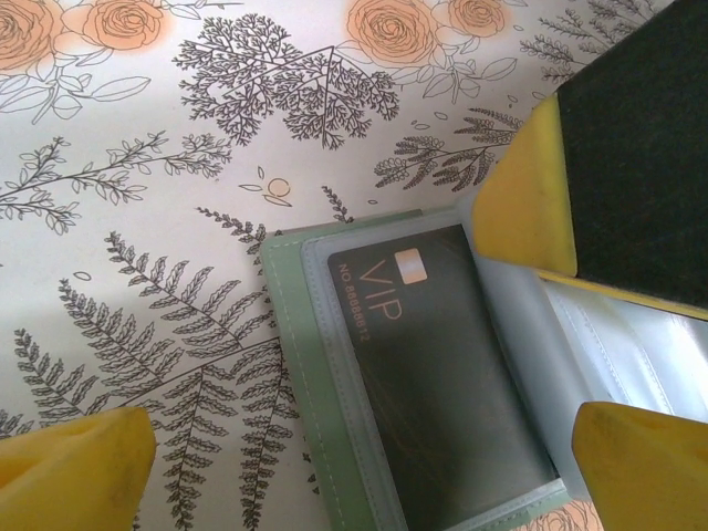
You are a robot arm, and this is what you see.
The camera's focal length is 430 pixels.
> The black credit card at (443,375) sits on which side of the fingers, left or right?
right
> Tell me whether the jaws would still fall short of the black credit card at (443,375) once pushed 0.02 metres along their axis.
yes
